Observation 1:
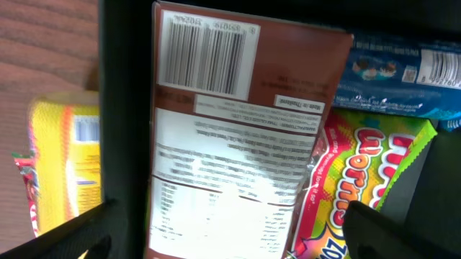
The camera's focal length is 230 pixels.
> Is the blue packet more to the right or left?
right
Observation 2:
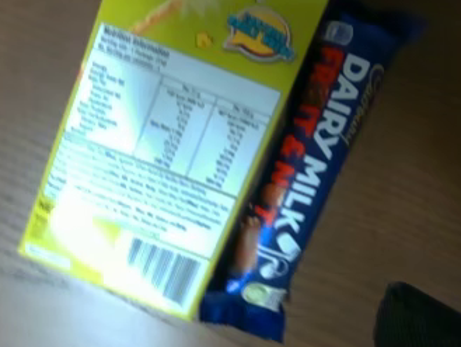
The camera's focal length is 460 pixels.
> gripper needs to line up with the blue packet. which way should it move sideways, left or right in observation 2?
right
